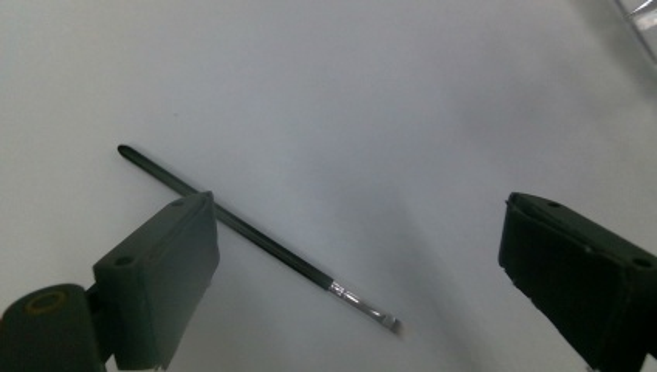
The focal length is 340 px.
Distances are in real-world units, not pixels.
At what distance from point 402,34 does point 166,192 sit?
5.41 inches

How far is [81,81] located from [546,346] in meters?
0.250

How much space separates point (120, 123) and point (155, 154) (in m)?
0.024

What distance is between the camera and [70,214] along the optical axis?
0.511ft

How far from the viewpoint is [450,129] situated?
159 millimetres

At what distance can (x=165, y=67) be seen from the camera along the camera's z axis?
166mm

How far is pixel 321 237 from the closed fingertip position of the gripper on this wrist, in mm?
45

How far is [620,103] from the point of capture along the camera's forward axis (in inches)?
6.29

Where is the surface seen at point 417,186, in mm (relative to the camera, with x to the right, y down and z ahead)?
(42, 0, 156)

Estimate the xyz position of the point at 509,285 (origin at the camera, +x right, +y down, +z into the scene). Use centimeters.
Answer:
(8.1, 4.4, 14.9)

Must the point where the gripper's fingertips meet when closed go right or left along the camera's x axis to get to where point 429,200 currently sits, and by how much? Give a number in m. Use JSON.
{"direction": "right", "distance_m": 0.038}

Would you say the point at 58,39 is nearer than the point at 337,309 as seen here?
No

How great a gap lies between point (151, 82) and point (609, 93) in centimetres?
22.3

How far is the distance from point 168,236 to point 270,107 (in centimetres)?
10.4

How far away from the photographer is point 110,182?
0.518 feet

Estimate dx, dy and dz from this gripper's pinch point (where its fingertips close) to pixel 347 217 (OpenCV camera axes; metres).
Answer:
(0.000, 0.006, 0.042)

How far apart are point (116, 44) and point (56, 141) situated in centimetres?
5.6

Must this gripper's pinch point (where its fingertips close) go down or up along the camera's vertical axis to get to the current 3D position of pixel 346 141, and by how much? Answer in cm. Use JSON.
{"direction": "up", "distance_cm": 2.9}

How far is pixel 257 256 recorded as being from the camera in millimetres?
152

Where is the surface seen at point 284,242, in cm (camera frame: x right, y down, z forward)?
(-1.9, 2.6, 15.3)

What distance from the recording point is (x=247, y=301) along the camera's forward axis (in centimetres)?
14.9

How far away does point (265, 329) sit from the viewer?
147mm

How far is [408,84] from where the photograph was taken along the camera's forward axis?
0.163 m
